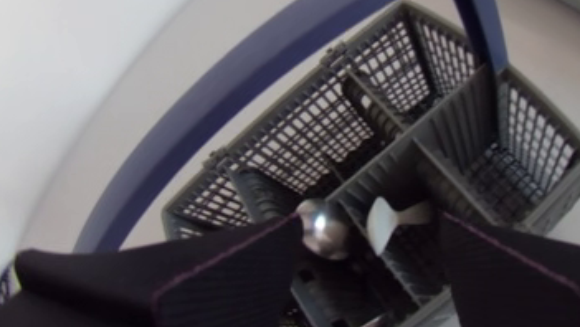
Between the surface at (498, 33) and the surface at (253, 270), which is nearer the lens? the surface at (253, 270)
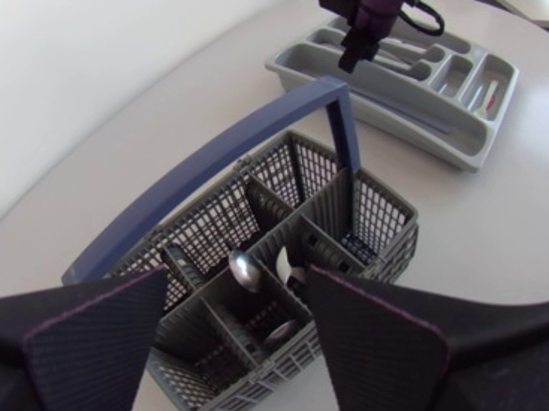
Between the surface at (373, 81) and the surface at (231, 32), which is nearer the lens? the surface at (373, 81)
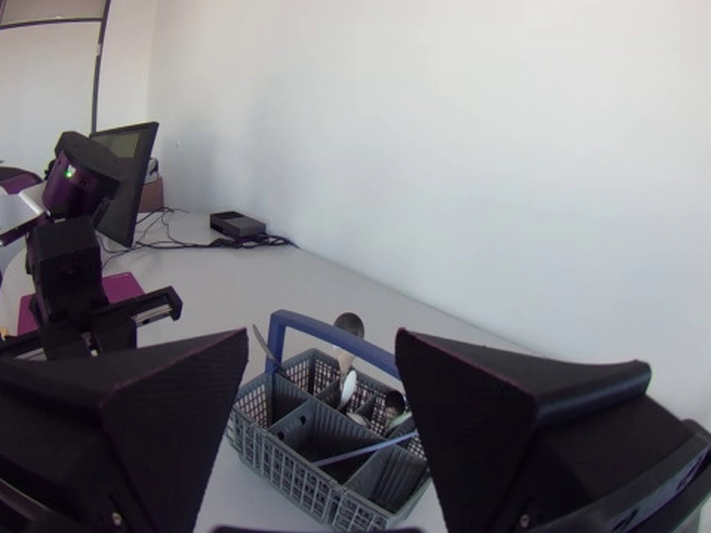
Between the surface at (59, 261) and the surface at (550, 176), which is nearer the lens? the surface at (59, 261)
